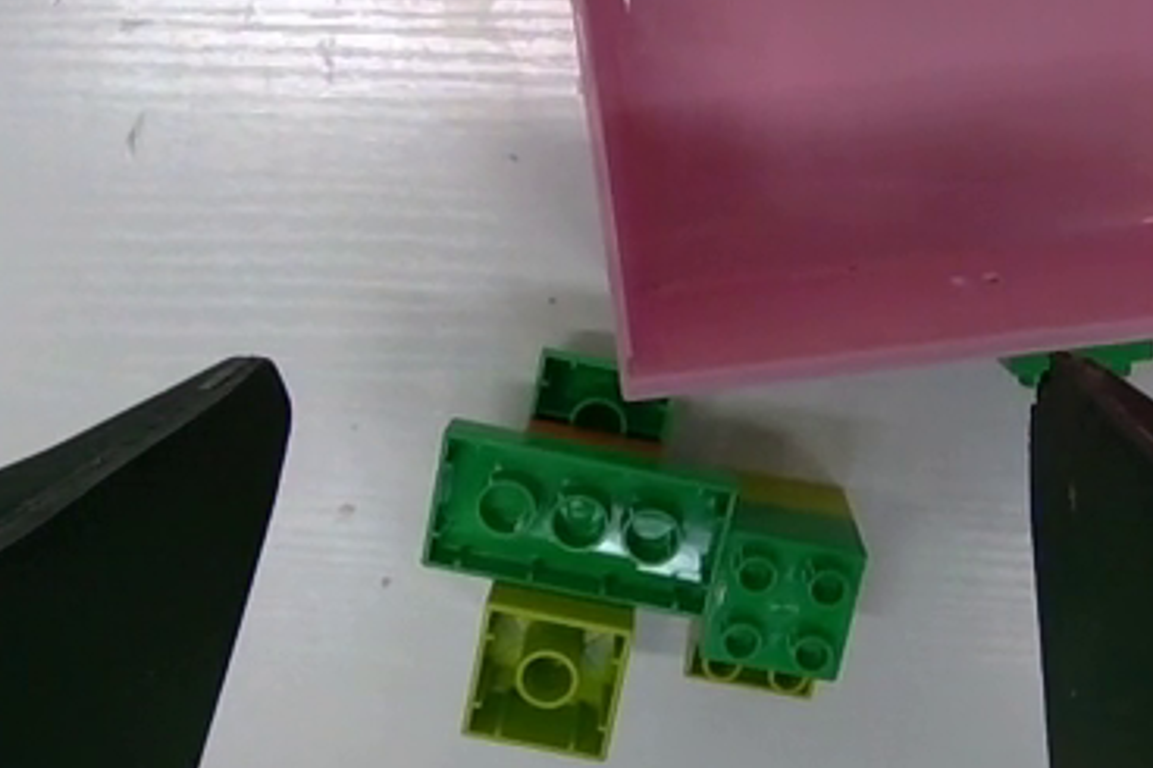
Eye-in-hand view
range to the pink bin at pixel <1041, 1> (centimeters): 28.1
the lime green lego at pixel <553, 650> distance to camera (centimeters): 26.0
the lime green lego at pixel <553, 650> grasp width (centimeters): 3.1
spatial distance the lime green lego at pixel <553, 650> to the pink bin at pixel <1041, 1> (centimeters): 18.0
